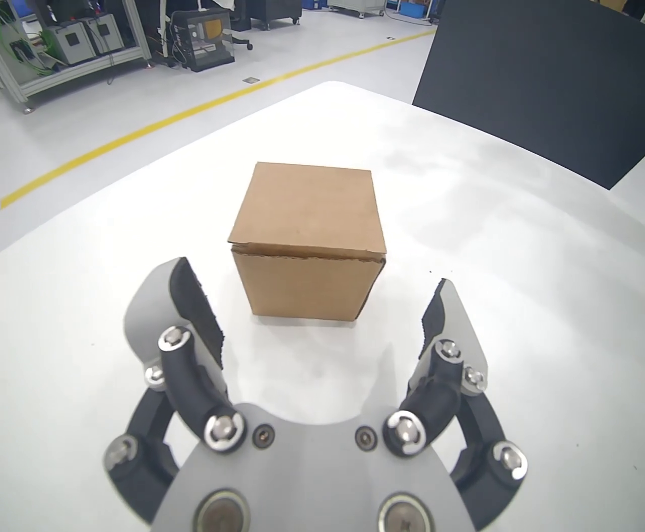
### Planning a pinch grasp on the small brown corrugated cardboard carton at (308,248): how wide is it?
approx. 8.0 centimeters

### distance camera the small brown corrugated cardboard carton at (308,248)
approx. 12.4 centimeters

